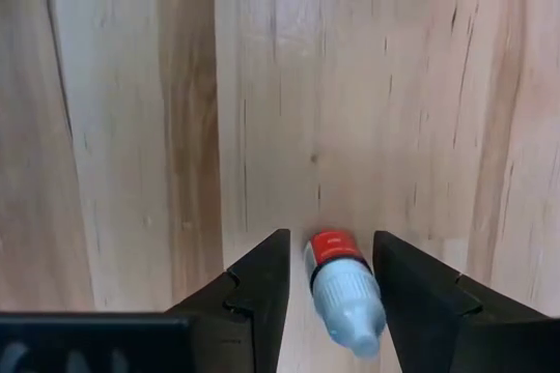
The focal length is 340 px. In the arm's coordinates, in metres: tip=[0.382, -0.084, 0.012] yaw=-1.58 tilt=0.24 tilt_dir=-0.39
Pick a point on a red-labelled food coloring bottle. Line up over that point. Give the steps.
Red-labelled food coloring bottle: at (340, 290)
Where the gripper would land: (338, 248)
Offset right in the image ≈ -0.003 m
Offset up in the image ≈ -0.004 m
Image right, in the arm's axes = (cos(yaw), sin(yaw)) = (cos(-1.58), sin(-1.58)) = (-0.009, -1.000)
Image up, in the arm's axes = (-sin(yaw), cos(yaw)) = (1.000, -0.009)
Move = offset right * image right + offset up * image up = -0.003 * (-0.009, -1.000) + (-0.004) * (1.000, -0.009) = (-0.004, 0.003) m
Target = tip + move = (0.382, -0.084) + (-0.004, 0.003) = (0.378, -0.081) m
Distance to move = sqrt((-0.004)^2 + 0.003^2) = 0.005 m
Already lined up (within 0.02 m)? 0.005 < 0.02, so yes
